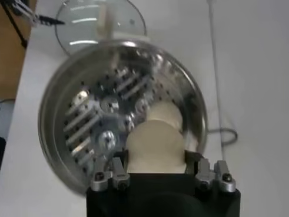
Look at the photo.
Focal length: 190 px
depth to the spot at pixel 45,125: 317mm
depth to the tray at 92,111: 390mm
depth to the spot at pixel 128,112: 406mm
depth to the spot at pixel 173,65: 378mm
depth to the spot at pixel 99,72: 389mm
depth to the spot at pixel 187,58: 643mm
